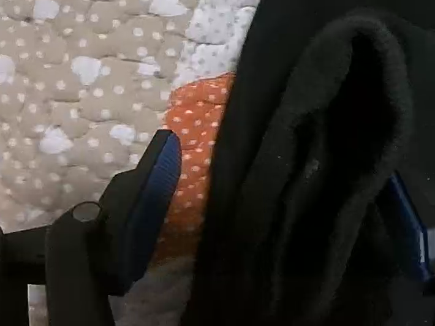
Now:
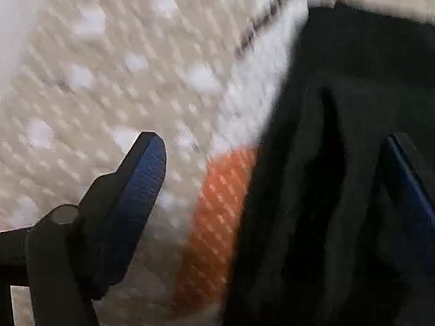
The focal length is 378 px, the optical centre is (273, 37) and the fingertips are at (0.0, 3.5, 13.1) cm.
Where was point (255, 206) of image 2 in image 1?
[227, 147]
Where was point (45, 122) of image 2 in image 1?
[9, 56]
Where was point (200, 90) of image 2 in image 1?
[164, 15]
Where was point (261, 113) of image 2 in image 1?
[232, 41]
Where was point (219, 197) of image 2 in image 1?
[184, 131]
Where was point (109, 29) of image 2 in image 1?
out of view
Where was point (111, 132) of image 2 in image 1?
[71, 61]
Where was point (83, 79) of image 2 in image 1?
[48, 12]
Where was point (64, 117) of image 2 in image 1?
[27, 50]
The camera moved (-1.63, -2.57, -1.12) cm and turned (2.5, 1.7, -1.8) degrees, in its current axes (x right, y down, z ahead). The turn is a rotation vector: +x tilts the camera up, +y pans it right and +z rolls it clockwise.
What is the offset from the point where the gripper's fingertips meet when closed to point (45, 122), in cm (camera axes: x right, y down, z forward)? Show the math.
Match in image 1: (9, 56)
Lens distortion: too large to triangulate
Estimated depth ≈ 13.6 cm
Right of the camera ≈ -9.7 cm
Down from the camera ≈ 3.6 cm
From the fingertips = (right, down, depth) − fingertips = (-9.7, 3.6, 13.6) − (0.0, 3.5, 13.1) = (-9.7, 0.1, 0.5) cm
Between the fingers? no
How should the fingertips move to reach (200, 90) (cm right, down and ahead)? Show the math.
Match in image 1: (164, 15)
Lens distortion: small
Corrected for the turn = (164, 15) rotated by (-2.5, -1.7, 1.8) degrees = (152, 28)
Shift in y = 28 − 90 = -62 px
Pixels from centre = 28 − 37 = -9 px
Depth = (focal length × move down − pixels from centre × move ahead) ÷ shift = (378 × (-2.57) − (-9) × (-1.12)) ÷ (-62) = (-971.46 − 10.08) ÷ (-62) = -981.54 ÷ (-62) = 15.8 cm
Right of the camera = (x − centre x) × depth ÷ focal length = (200 − 273) × 15.8 ÷ 378 = -3.1 cm
Down from the camera = (y − centre y) × depth ÷ focal length = (90 − 37) × 15.8 ÷ 378 = 2.2 cm
From the fingertips = (right, down, depth) − fingertips = (-3.1, 2.2, 15.8) − (0.0, 3.5, 13.1) = (-3.1, -1.3, 2.7) cm
Between the fingers? no
